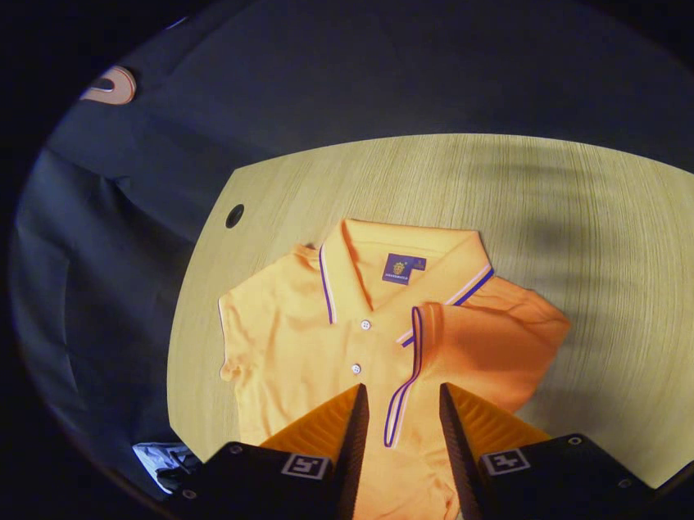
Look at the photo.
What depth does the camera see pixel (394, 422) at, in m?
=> 0.182 metres.
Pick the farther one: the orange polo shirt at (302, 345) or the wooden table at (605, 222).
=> The orange polo shirt.
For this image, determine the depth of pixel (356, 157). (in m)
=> 0.351 metres.
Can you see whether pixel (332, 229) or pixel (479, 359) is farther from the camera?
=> Pixel (332, 229).
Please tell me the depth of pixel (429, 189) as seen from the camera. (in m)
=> 0.267 metres.
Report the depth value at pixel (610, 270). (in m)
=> 0.137 metres.
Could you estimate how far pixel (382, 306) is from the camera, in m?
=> 0.232 metres.
